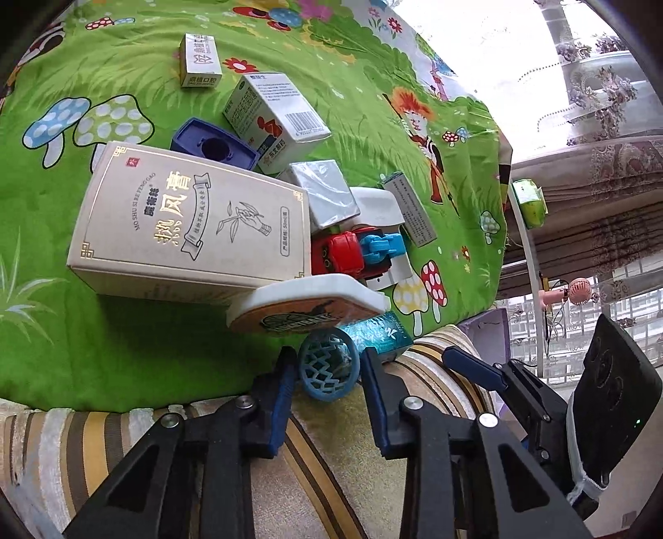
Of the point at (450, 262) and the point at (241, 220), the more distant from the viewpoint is the point at (450, 262).
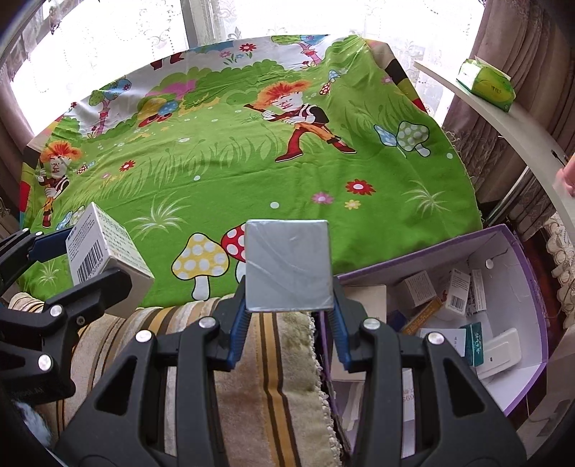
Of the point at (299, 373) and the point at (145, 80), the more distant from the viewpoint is the point at (145, 80).
